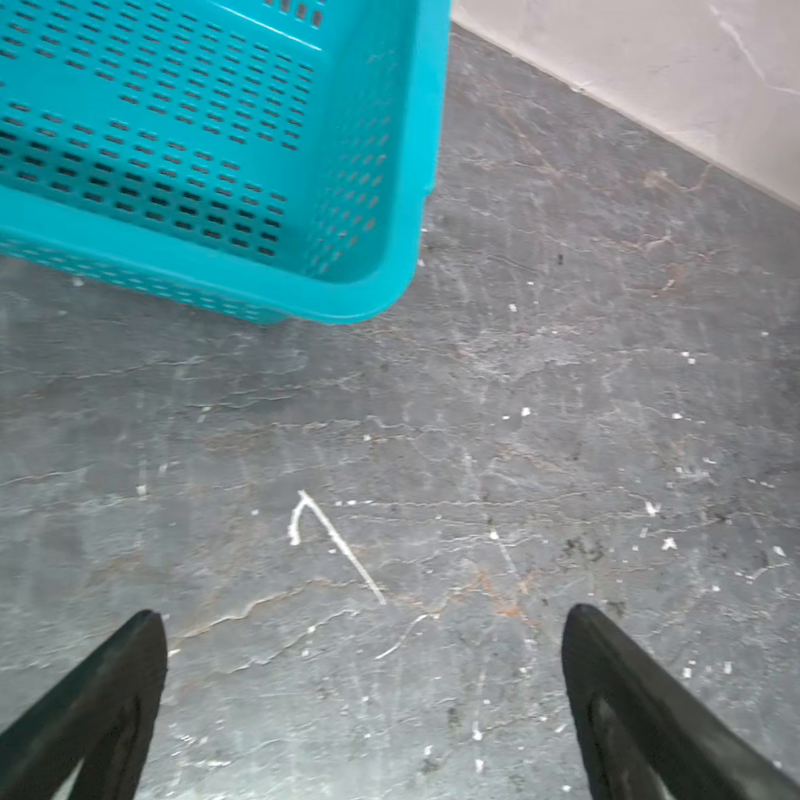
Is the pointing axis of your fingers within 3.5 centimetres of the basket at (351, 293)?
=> No.
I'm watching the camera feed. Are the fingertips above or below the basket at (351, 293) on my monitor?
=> Below.
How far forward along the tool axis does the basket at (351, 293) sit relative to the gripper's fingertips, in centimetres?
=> About 9.4 centimetres.
